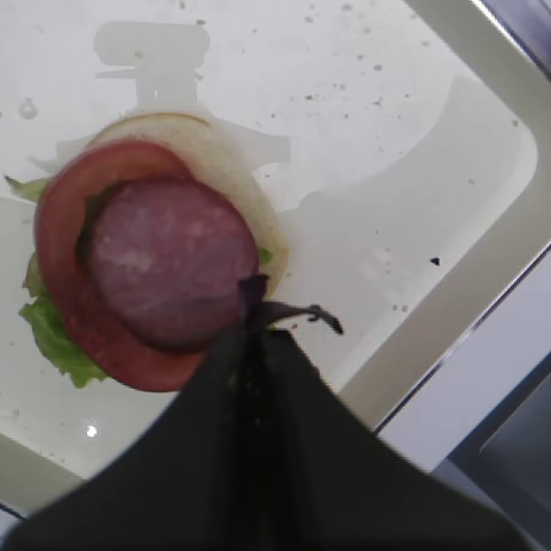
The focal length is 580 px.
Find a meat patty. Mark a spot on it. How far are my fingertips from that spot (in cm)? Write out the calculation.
Where the fingertips would meet: pixel (255, 371), depth ≈ 12.1 cm
Meat patty: pixel (173, 249), depth ≈ 18.7 cm
Forward = object depth − fingertip depth = 18.7 − 12.1 = 6.6 cm
Right of the fingertips ≈ -2.6 cm
Down from the fingertips ≈ -2.4 cm
Distance = √(forward² + right² + down²) = √(6.6² + (-2.6)² + (-2.4)²) = 7.5 cm
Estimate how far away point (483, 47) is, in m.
0.213
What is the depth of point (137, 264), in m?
0.186
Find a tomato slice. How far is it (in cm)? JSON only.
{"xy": [147, 369], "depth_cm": 20.3}
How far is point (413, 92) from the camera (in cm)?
22.3
